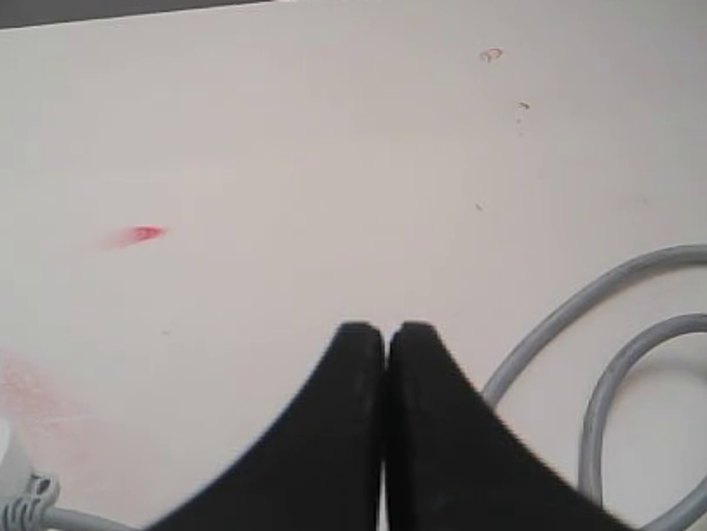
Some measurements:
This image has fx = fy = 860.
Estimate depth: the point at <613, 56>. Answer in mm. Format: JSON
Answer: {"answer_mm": 533}
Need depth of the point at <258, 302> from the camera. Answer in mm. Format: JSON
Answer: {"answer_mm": 404}
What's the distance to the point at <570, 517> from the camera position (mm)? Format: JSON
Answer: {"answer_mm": 71}
